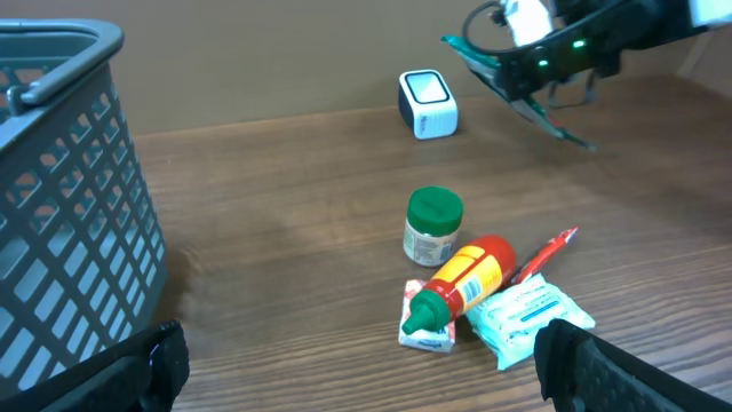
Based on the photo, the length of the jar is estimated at 10.0 cm.
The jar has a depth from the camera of 44.7 cm.
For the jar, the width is 6.1 cm.
